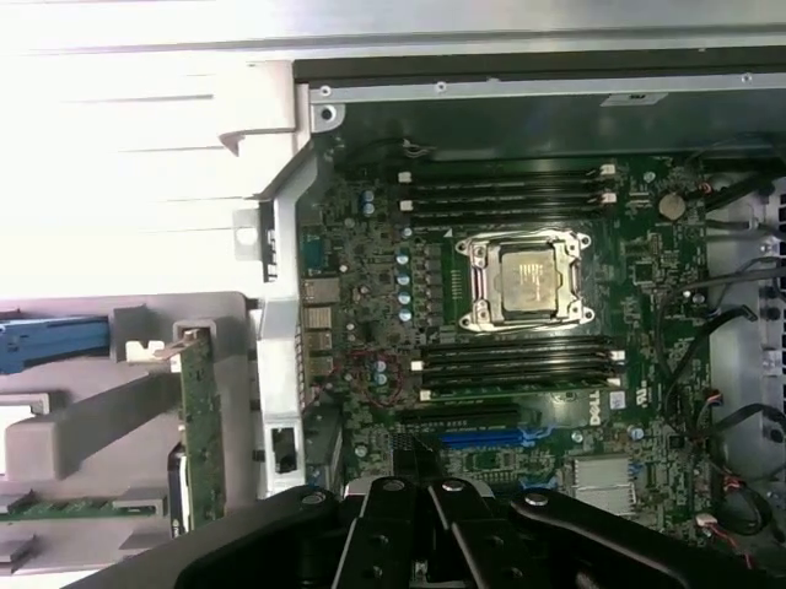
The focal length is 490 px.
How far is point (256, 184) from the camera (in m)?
0.211
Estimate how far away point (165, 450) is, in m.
0.373
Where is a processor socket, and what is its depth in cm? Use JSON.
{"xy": [525, 270], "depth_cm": 35.5}
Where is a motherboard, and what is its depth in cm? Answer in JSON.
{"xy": [482, 295], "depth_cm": 35.8}
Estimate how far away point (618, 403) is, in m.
0.367
